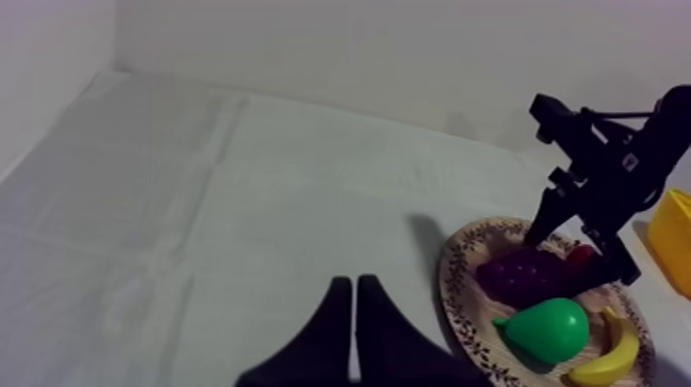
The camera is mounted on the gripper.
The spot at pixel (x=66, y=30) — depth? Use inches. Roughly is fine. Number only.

16

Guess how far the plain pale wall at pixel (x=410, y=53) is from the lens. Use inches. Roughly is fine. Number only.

25

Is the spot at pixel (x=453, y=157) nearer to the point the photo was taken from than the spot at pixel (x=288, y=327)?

No.

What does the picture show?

A black robot gripper reaches into a patterned round dish of colourful toy-like fruit on a pale surface, with another gripper's dark fingers at the bottom edge.

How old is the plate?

I can't tell the plate's age from a photo.

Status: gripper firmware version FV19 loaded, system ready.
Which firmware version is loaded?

The loaded firmware version is FV19.

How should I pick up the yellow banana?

Grip it gently around the middle.

